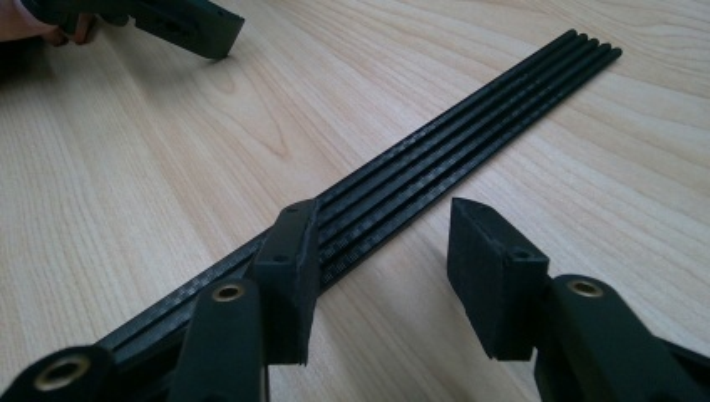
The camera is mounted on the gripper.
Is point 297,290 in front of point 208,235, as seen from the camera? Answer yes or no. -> yes
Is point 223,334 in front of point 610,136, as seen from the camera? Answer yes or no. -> yes
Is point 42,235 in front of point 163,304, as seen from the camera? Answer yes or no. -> no
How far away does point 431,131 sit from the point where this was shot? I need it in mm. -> 134 mm
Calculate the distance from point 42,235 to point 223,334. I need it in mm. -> 123 mm
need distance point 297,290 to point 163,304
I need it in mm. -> 66 mm
